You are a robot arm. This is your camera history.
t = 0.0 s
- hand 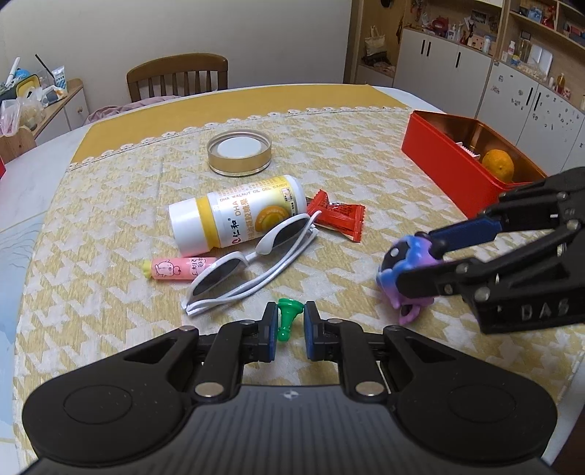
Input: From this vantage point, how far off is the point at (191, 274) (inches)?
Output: 7.5
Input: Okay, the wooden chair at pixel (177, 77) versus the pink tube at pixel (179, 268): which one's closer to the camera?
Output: pink tube
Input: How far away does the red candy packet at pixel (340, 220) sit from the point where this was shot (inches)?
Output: 9.1
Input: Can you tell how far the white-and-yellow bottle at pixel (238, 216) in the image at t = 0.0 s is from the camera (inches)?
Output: 7.8
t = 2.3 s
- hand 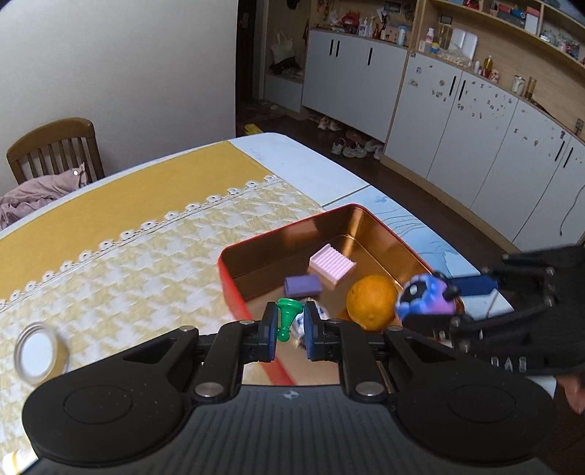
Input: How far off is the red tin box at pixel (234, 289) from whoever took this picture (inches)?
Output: 8.7
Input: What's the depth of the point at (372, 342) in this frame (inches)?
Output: 3.6
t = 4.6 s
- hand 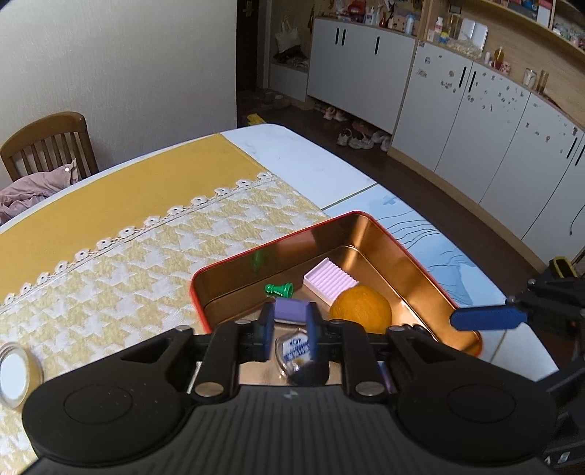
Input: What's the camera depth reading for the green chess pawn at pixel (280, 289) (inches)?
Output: 9.9
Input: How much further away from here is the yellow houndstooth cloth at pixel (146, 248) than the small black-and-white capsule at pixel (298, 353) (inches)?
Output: 3.4
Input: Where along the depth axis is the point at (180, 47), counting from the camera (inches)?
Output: 32.2
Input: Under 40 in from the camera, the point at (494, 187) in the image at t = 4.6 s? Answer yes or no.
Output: no
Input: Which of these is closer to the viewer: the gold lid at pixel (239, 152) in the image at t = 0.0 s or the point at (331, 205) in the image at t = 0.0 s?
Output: point at (331, 205) in the image at t = 0.0 s
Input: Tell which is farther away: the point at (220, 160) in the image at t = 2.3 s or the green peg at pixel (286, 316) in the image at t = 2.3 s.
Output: point at (220, 160) in the image at t = 2.3 s
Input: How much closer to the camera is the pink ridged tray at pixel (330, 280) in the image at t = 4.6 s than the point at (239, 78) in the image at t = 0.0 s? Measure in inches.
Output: 31.9
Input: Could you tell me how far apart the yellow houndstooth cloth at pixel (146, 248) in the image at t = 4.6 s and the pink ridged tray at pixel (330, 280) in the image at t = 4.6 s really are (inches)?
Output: 8.4
